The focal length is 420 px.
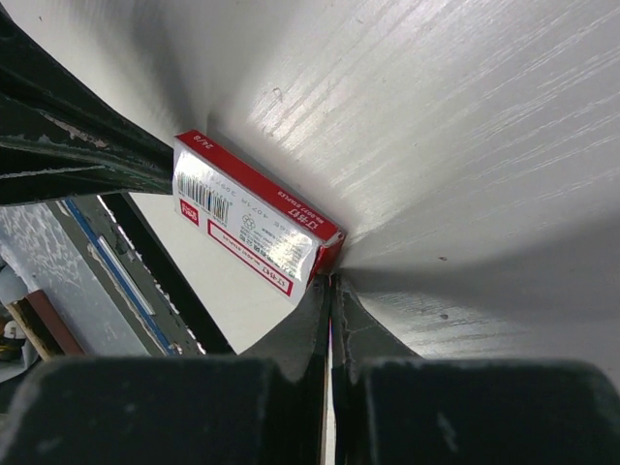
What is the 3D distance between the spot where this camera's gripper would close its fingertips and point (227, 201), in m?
0.046

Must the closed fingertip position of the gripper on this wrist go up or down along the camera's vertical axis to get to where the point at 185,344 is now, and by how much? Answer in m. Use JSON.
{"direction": "down", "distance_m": 0.063}

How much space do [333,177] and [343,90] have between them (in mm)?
28

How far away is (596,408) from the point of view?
0.031m

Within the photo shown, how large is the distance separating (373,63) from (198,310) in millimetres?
226

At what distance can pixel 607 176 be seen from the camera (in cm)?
7.9

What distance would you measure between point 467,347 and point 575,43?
0.087 metres

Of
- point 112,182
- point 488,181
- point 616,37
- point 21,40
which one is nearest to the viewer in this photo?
point 616,37

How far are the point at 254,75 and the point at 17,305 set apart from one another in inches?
24.06

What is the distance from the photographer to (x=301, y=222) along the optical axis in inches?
5.36

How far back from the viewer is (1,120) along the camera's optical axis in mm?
123

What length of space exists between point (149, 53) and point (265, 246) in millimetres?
89

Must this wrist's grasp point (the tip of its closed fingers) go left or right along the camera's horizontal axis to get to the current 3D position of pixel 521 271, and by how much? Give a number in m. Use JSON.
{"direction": "right", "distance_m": 0.045}

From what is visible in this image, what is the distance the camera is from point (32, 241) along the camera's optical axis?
0.498 m

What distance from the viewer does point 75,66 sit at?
215mm

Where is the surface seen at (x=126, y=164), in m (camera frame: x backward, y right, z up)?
(-0.150, -0.064, 0.024)

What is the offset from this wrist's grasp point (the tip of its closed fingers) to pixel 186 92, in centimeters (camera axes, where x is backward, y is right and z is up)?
(-1.1, -5.3, 7.0)

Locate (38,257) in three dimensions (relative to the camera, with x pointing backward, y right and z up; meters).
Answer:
(-0.519, -0.325, -0.030)

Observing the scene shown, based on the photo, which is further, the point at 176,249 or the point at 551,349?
the point at 176,249

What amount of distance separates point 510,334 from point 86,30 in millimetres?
208

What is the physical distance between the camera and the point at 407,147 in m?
0.106

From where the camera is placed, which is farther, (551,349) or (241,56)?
(241,56)

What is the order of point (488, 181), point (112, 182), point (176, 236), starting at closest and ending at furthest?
point (488, 181)
point (112, 182)
point (176, 236)

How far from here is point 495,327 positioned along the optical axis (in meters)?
0.114

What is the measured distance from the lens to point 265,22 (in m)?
0.119

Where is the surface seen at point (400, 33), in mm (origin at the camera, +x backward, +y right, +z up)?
(-94, 21, 45)

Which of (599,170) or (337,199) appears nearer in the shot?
(599,170)
